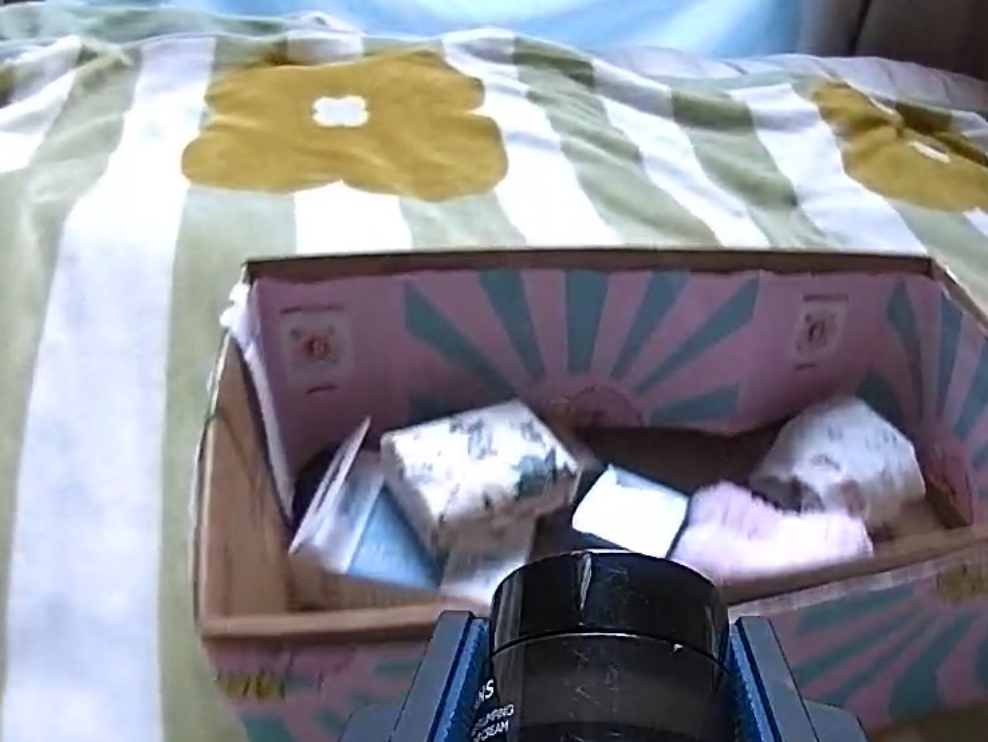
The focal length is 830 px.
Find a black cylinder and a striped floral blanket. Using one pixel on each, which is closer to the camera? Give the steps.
Black cylinder: pixel (601, 737), depth ≈ 9.2 cm
Striped floral blanket: pixel (4, 404), depth ≈ 30.2 cm
Compare the depths: 9.2 < 30.2
Closer: black cylinder
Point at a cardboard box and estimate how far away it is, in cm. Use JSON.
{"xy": [638, 349], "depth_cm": 36.0}
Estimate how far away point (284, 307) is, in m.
0.307
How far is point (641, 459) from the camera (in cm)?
37.4
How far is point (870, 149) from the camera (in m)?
0.724
